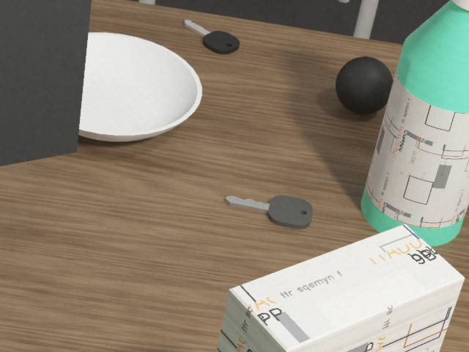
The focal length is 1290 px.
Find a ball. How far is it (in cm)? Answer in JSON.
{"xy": [364, 85], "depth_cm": 86.7}
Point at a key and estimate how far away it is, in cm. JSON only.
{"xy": [279, 210], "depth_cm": 79.0}
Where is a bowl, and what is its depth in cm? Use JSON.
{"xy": [134, 89], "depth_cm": 86.9}
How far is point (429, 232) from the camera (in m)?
0.781
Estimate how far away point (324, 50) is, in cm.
95.5
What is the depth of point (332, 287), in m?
0.491
